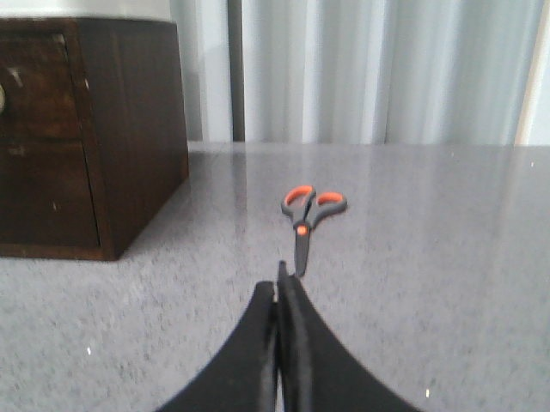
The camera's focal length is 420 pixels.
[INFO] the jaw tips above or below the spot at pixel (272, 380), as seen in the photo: above
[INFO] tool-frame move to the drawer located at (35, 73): 7.5 inches to the left; 1.7 inches up; 9.7 inches forward
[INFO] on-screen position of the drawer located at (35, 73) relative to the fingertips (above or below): above
